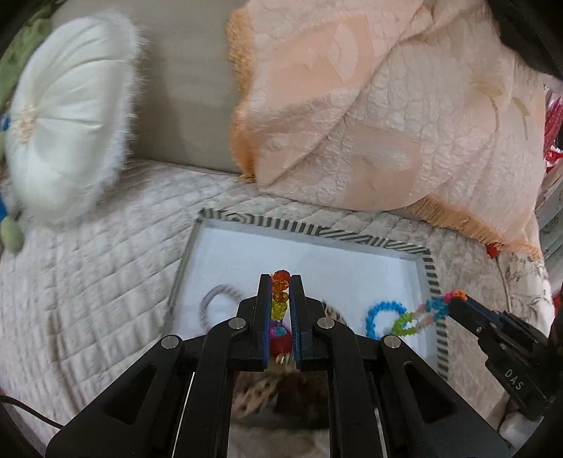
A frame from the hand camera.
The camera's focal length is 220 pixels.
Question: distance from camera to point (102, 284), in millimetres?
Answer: 206

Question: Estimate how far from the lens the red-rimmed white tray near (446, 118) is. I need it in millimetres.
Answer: Not in frame

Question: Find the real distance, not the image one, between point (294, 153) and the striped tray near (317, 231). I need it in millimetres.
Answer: 109

